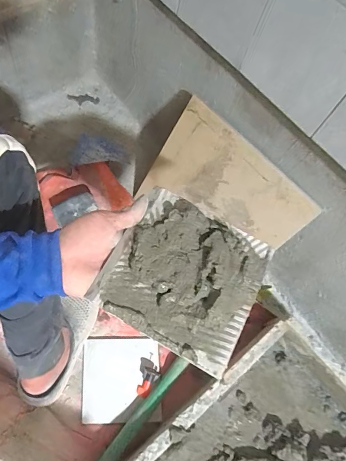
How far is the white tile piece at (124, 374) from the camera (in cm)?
66.8
